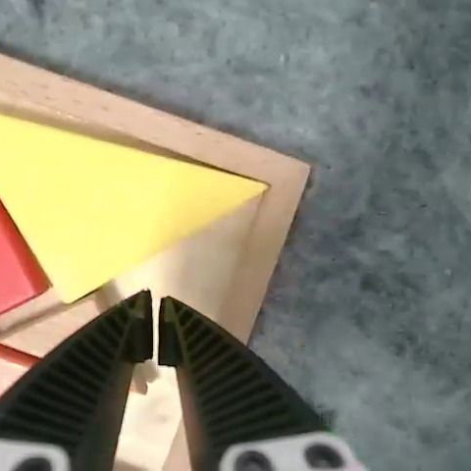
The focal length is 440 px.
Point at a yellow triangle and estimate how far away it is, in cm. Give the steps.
Position in the image: (95, 206)
Edges: (64, 301), (106, 142)
Size in the image = sqrt((106 - 64)**2 + (301 - 142)**2) = 164 px
Physical size ~ 4.9 cm
Depth = focal length * physical size / size in the image = 440 * 4.9 / 164 = 13.1 cm
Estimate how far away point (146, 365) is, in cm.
14.0
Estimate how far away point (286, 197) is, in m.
0.129
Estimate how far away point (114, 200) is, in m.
0.129
